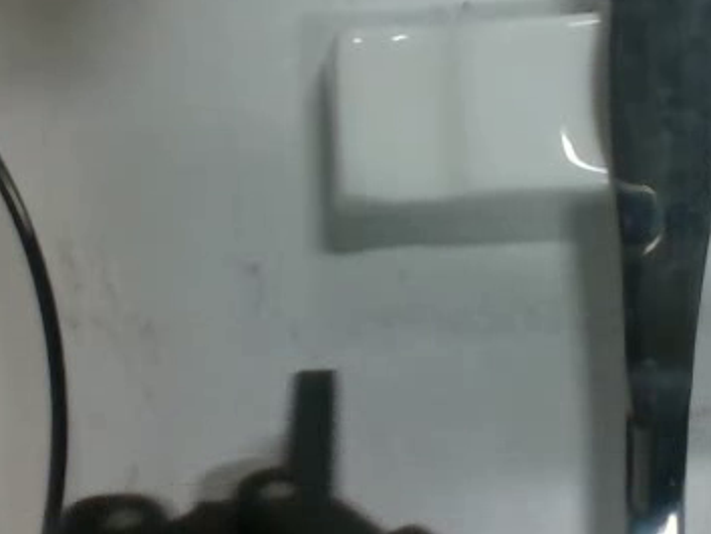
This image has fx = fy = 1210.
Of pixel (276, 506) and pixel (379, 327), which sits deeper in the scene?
Pixel (379, 327).
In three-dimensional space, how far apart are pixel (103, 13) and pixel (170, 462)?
Around 81 mm.
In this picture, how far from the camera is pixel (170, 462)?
Around 211 mm.
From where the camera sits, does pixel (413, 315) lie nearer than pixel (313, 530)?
No.
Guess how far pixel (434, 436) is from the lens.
Around 210 mm.
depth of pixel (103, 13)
Around 218 mm.
